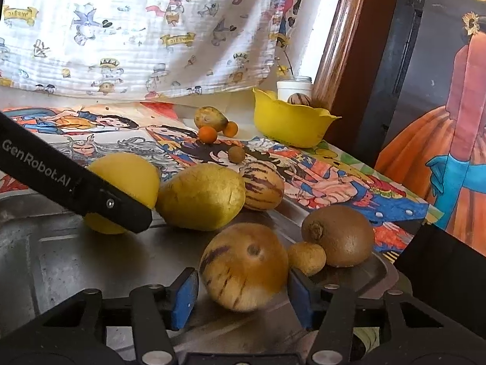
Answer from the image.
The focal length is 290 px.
Confirm or deny: the brown striped melon is wider than 1.9 centimetres.
=> yes
Depth estimate for the tray, please. (Unit: cm) A rough figure will do. Just the number.
=> 15
